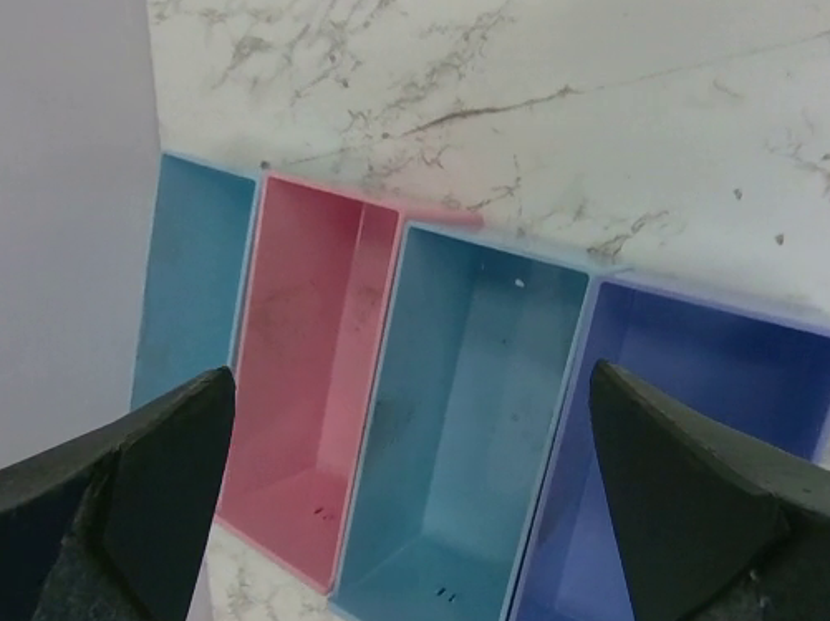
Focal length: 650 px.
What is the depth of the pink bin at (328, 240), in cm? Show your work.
Physical span ≈ 17.5 cm
Edges: (237, 533), (373, 199)
Span in pixels = √((373 - 237)² + (533 - 199)²) = 361 px
Distance = focal length · physical span / span in pixels = 650 · 17.5 / 361 = 31.5 cm
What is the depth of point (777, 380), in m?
0.244
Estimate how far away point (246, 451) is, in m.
0.309
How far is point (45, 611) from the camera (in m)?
0.075
